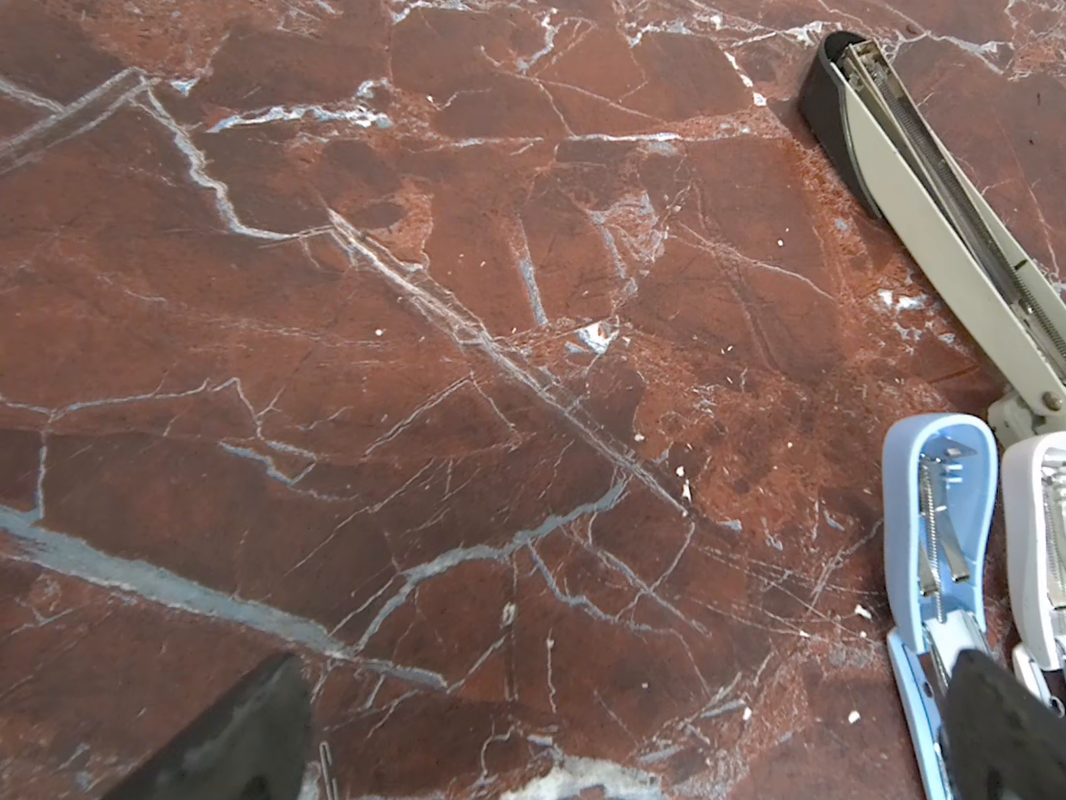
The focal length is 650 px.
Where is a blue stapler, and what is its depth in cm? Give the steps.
Location: (938, 450)
Edge pixels: (927, 798), (942, 415)
Apparent size = √((942 − 927)² + (798 − 415)²) = 383 px
Real size ≈ 9.6 cm
Depth = focal length × real size ÷ apparent size = 650 × 9.6 ÷ 383 = 16.3 cm
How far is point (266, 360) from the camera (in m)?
0.184
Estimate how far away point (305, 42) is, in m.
0.228
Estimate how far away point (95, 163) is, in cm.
19.6
